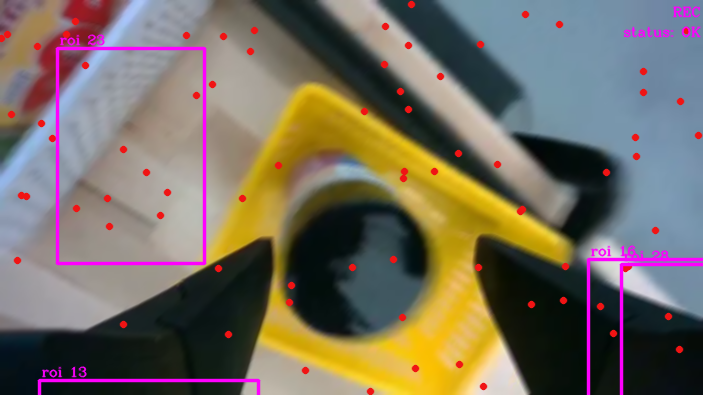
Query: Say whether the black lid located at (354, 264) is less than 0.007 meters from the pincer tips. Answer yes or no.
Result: No.
